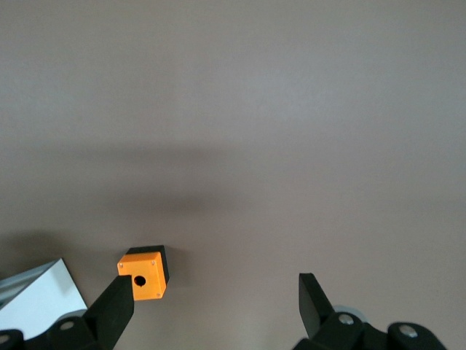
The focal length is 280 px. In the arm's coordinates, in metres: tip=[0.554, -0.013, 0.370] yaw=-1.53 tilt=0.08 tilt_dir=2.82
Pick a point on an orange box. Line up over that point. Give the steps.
Orange box: at (145, 272)
Spot straight below the gripper: (232, 170)
Error right in the image ≈ -0.158 m
Error up in the image ≈ -0.175 m
Image right, in the arm's axes = (cos(yaw), sin(yaw)) = (cos(-1.53), sin(-1.53)) = (0.041, -0.999)
Image up, in the arm's axes = (-sin(yaw), cos(yaw)) = (0.999, 0.041)
Move = error right × image right + error up × image up = -0.158 × (0.041, -0.999) + (-0.175) × (0.999, 0.041) = (-0.181, 0.151) m
New position = tip + move = (0.554, -0.013) + (-0.181, 0.151) = (0.373, 0.138) m
Distance to move = √((-0.181)² + 0.151²) = 0.236 m
Already lined up (within 0.02 m)? 0.236 ≥ 0.02, so no
